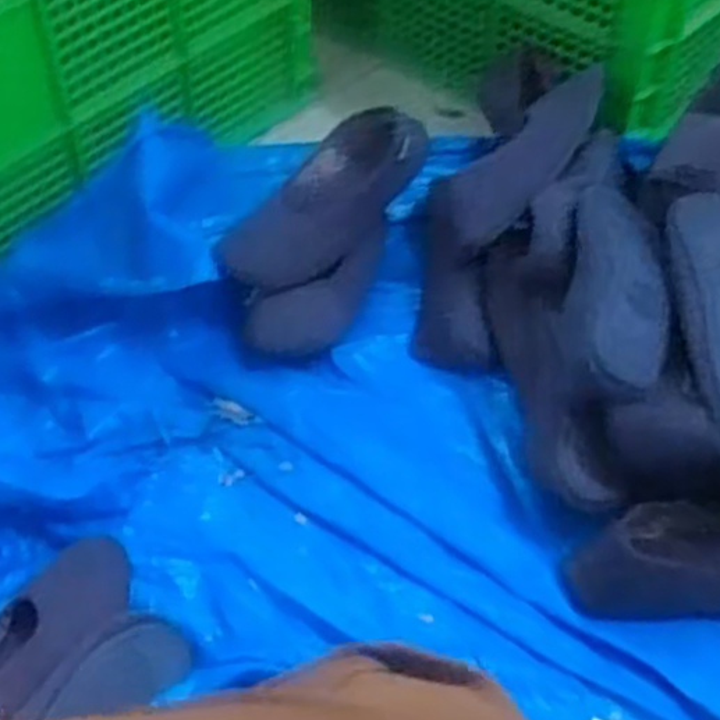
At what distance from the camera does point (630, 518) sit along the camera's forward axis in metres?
0.883

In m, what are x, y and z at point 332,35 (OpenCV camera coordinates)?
(-0.041, -0.425, 1.402)

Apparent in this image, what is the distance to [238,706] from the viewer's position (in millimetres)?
354

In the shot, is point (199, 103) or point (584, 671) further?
point (199, 103)

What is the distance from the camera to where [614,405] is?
0.837 meters

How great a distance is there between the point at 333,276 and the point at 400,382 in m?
0.124

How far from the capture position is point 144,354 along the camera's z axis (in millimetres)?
1031

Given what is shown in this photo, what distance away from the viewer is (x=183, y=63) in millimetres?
1173

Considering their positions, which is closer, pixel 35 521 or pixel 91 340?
pixel 35 521

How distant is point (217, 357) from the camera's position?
1030 millimetres

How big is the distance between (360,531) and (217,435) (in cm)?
16.5

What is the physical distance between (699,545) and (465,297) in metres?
0.345

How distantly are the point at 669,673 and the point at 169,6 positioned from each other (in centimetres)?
81.7

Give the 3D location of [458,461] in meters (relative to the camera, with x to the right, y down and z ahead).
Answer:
(0.089, 0.095, 0.983)

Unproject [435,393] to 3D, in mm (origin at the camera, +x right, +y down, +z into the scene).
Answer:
(71, 34, 1042)

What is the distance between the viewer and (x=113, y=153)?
114.8 cm

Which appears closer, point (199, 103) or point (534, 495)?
point (534, 495)

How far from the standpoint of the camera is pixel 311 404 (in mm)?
1006

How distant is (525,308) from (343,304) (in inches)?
7.00

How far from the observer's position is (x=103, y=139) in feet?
3.714

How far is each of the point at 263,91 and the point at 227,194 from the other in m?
0.170

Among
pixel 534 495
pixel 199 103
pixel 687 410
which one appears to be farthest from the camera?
pixel 199 103

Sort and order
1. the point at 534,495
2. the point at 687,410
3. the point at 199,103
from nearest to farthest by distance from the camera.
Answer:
the point at 687,410 < the point at 534,495 < the point at 199,103
